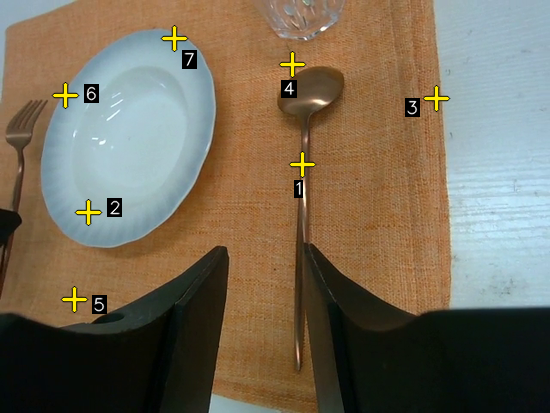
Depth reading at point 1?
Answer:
Around 9.2 inches.
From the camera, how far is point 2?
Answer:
Around 10.6 inches.
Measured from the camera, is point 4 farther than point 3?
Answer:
Yes.
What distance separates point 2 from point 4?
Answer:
Around 7.8 inches.
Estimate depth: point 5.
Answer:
Around 11.5 inches.
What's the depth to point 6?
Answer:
Around 12.0 inches.
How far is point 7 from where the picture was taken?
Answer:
Around 10.4 inches.
